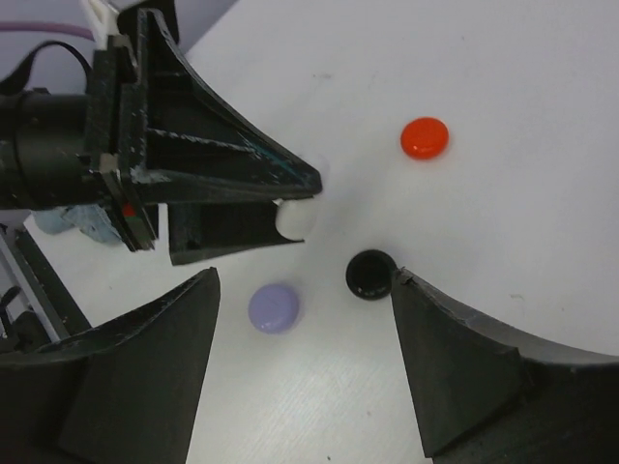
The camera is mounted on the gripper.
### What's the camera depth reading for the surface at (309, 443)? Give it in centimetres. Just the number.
32.1

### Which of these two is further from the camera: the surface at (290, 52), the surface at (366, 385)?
surface at (290, 52)

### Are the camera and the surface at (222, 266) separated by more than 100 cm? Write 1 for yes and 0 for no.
0

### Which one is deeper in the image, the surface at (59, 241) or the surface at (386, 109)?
surface at (59, 241)

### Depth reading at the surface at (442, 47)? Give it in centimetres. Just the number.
45.3

